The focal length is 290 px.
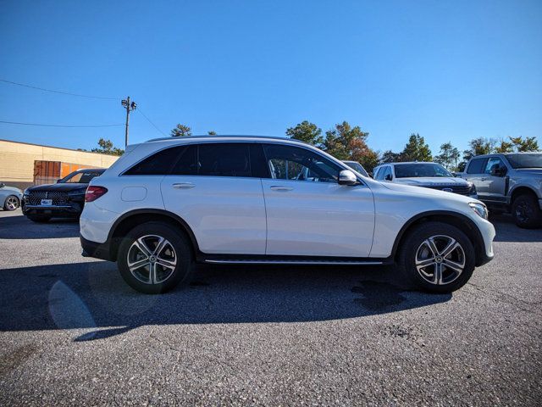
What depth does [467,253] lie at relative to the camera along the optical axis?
336cm

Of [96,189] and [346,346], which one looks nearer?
[346,346]

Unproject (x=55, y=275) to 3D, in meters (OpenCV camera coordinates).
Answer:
(-2.90, 0.96, 3.94)

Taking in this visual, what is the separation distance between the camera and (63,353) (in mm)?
2193

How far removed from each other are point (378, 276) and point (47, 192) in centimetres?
878

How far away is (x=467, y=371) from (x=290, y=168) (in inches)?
97.9

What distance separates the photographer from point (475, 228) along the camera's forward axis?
11.3 ft

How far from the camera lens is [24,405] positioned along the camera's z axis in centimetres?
167

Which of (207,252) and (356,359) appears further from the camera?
(207,252)

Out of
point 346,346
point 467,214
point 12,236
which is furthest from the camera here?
point 12,236

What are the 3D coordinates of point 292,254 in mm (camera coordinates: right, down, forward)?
(250, 593, 3387)

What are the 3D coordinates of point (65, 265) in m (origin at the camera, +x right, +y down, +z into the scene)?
(-3.07, 0.93, 4.37)

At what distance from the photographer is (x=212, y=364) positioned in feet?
6.81

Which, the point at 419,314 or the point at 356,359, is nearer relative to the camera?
the point at 356,359

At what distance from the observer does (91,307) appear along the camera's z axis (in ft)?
9.80

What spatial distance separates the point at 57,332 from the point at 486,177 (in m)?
11.6

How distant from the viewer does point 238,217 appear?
334cm

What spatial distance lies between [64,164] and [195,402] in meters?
32.4

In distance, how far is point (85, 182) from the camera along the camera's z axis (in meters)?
9.24

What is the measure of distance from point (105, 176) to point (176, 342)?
2183 millimetres

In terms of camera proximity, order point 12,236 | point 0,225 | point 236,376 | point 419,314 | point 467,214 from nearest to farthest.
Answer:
point 236,376 → point 419,314 → point 467,214 → point 12,236 → point 0,225

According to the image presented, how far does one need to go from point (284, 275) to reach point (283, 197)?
129cm

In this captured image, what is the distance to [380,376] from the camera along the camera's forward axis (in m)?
1.96
